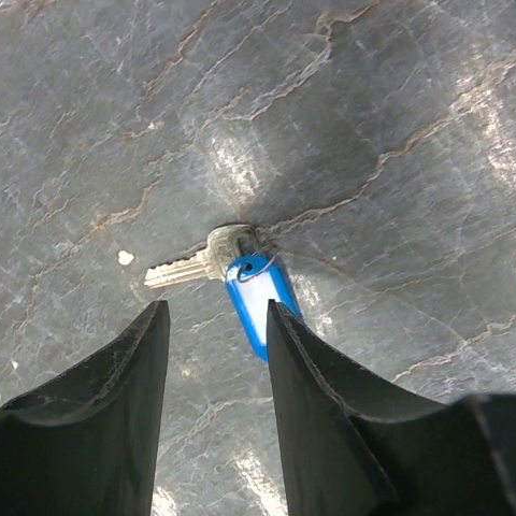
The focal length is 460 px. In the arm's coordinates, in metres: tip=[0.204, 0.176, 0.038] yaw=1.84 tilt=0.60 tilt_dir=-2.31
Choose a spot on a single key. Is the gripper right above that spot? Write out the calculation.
Single key: at (184, 269)
Spot straight below the gripper: (239, 284)
Gap right in the picture ≈ -0.024 m
Gap up in the picture ≈ 0.000 m
Picture right, in the arm's axes = (cos(yaw), sin(yaw)) = (cos(1.84), sin(1.84)) = (-0.266, 0.964)
Picture up, in the arm's axes = (-sin(yaw), cos(yaw)) = (-0.964, -0.266)
Move = gap right × picture right + gap up × picture up = -0.024 × (-0.266, 0.964) + 0.000 × (-0.964, -0.266) = (0.006, -0.023) m
Goal = tip + move = (0.204, 0.176) + (0.006, -0.023) = (0.210, 0.153) m
Distance to move = √(0.006² + (-0.023)²) = 0.024 m
Lined up (within 0.02 m)? 0.024 ≥ 0.02, so no
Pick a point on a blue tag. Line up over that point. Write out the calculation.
Blue tag: at (256, 301)
Spot straight below the gripper: (239, 284)
Gap right in the picture ≈ 0.005 m
Gap up in the picture ≈ -0.007 m
Picture right, in the arm's axes = (cos(yaw), sin(yaw)) = (cos(1.84), sin(1.84)) = (-0.266, 0.964)
Picture up, in the arm's axes = (-sin(yaw), cos(yaw)) = (-0.964, -0.266)
Move = gap right × picture right + gap up × picture up = 0.005 × (-0.266, 0.964) + (-0.007) × (-0.964, -0.266) = (0.005, 0.007) m
Goal = tip + move = (0.204, 0.176) + (0.005, 0.007) = (0.209, 0.183) m
Distance to move = √(0.005² + 0.007²) = 0.009 m
Lined up already (within 0.02 m)? 0.009 < 0.02, so yes
